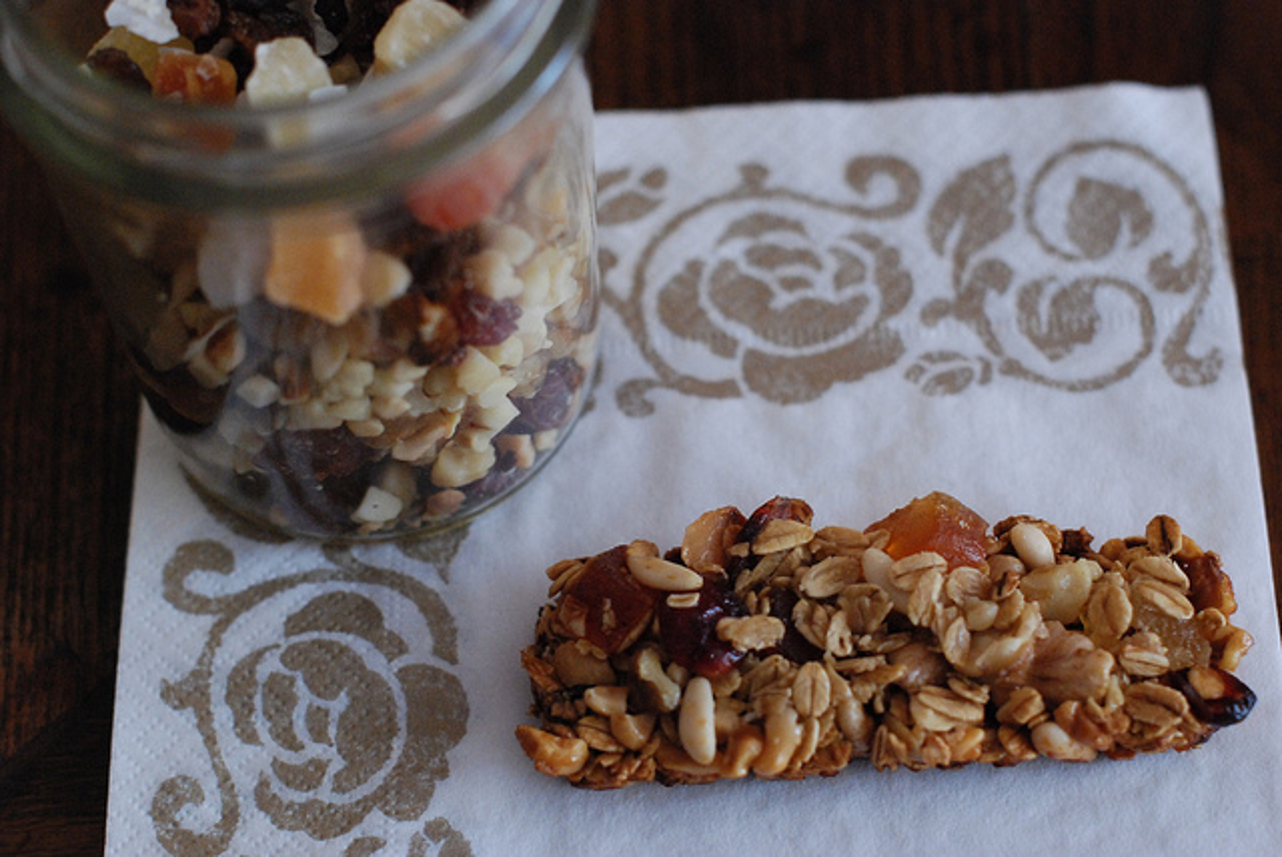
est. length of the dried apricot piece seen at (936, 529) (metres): 0.02
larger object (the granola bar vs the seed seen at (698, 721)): granola bar
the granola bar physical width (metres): 0.03
